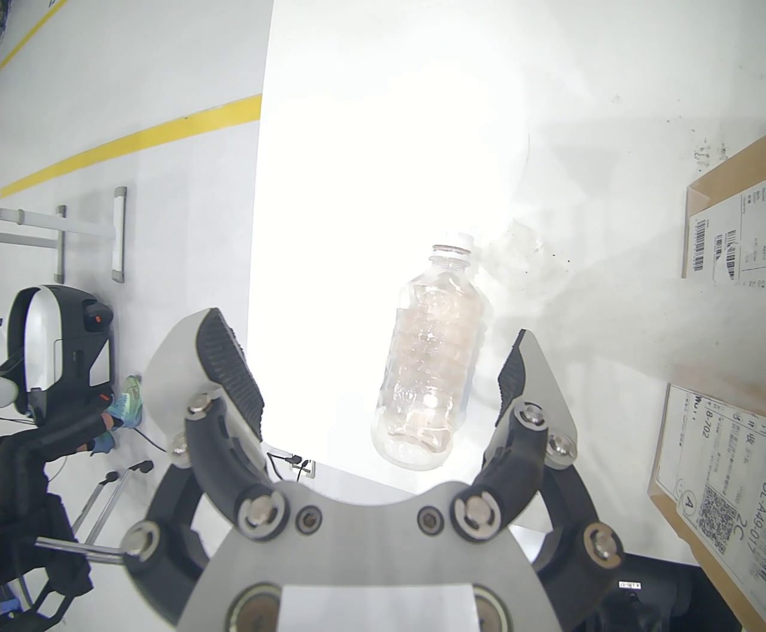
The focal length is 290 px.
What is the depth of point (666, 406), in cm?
20.0
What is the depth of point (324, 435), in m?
0.31
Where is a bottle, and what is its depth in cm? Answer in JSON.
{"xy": [440, 310], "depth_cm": 21.0}
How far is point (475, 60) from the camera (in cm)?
23.5
